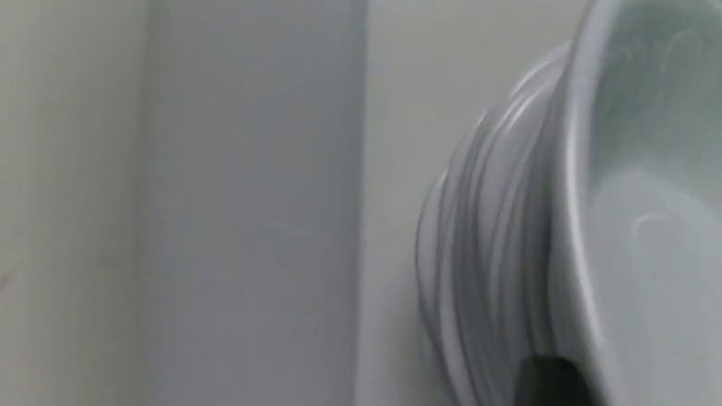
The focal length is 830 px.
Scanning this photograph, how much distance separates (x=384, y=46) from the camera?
26.4cm

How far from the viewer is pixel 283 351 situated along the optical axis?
244mm

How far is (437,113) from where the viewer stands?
0.26 meters

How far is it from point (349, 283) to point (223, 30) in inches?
3.40

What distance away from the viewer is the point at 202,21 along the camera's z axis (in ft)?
0.84

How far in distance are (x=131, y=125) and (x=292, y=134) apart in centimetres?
4.7

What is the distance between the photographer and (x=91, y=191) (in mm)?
245

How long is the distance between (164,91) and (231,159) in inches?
1.12

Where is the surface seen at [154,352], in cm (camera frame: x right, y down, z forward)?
(-5.8, 4.2, 24.0)

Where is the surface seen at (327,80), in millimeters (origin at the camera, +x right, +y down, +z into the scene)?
(-10, -38, 260)

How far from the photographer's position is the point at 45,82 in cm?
24.8

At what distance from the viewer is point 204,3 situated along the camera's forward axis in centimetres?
25.9

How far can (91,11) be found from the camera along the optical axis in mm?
254

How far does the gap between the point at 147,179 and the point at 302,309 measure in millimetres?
59

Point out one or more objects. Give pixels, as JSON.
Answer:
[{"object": "dish wall", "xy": [709, 241]}]
